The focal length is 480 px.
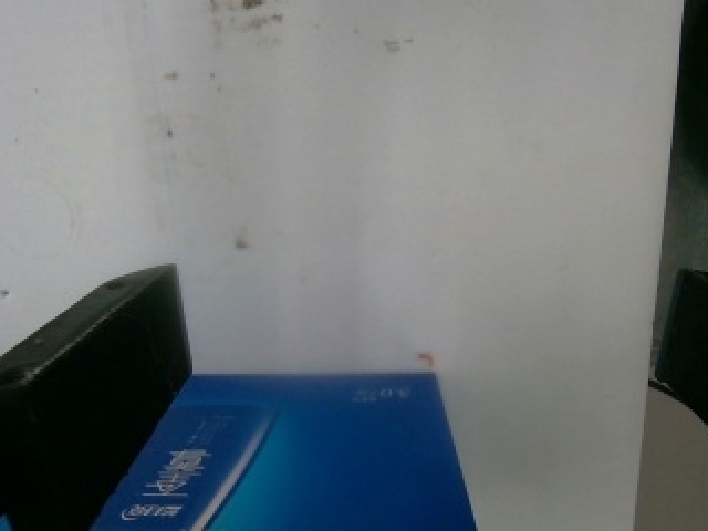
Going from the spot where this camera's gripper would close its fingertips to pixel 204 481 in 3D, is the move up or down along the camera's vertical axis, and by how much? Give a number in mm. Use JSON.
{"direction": "down", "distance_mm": 85}

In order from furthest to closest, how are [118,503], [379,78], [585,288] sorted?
[585,288]
[379,78]
[118,503]

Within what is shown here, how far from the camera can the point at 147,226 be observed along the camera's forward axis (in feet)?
0.97

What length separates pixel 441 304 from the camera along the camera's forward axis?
0.30 m

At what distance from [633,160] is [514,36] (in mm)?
101

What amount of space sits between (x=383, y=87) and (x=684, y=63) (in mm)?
248

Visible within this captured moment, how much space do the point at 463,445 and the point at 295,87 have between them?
0.825ft

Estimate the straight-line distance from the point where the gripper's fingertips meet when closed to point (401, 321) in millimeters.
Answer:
192

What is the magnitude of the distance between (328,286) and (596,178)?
0.17 meters

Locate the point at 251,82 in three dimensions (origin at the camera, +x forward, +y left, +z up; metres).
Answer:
(0.275, 0.058, 0.104)

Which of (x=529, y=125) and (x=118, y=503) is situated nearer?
(x=118, y=503)

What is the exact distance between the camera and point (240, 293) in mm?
303

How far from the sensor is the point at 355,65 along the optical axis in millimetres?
271

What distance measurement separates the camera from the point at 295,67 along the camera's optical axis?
0.894 feet

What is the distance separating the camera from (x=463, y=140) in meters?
0.28

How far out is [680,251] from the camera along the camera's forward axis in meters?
0.38

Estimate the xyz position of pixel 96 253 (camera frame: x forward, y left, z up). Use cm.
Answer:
(30.1, 15.8, 0.8)

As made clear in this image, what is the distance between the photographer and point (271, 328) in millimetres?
307

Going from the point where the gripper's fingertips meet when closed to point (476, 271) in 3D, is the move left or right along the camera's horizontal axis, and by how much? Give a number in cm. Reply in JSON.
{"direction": "right", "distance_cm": 6.1}

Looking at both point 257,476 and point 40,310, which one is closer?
point 257,476

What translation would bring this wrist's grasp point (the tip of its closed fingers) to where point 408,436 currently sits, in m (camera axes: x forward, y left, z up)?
(0.123, -0.012, -0.077)

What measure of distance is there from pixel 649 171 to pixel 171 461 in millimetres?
301

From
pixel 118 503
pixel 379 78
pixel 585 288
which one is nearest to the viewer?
pixel 118 503

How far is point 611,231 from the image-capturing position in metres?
0.28

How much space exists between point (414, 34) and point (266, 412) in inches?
8.84

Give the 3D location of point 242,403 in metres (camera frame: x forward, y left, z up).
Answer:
(0.275, 0.063, -0.078)

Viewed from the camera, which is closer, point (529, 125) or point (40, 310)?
point (529, 125)
